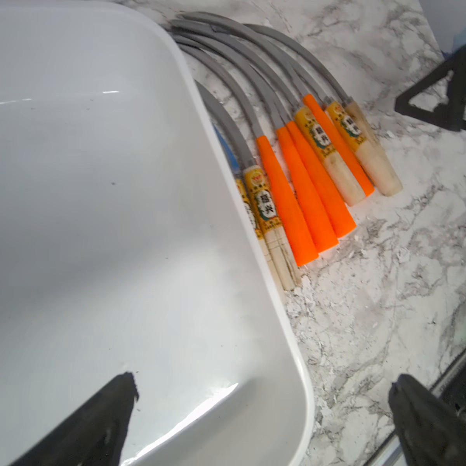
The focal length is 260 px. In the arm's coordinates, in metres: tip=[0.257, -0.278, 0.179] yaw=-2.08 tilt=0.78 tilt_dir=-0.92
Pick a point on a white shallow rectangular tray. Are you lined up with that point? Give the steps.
White shallow rectangular tray: at (72, 263)
Where the gripper would land if lowered straight down: (192, 335)
Gap right in the image ≈ -0.102 m
Gap up in the image ≈ 0.058 m
Image right, in the arm's axes = (cos(yaw), sin(yaw)) = (cos(-2.08), sin(-2.08)) = (-0.487, -0.873)
Image up, in the arm's axes = (-sin(yaw), cos(yaw)) = (0.873, -0.487)
Move = gap right × image right + gap up × image up = -0.102 × (-0.487, -0.873) + 0.058 × (0.873, -0.487) = (0.100, 0.061) m
Goal = tip + move = (0.257, -0.278) + (0.100, 0.061) = (0.357, -0.217) m
Distance to move = √(0.100² + 0.061²) = 0.117 m
Lined up (within 0.02 m)? 0.117 ≥ 0.02, so no
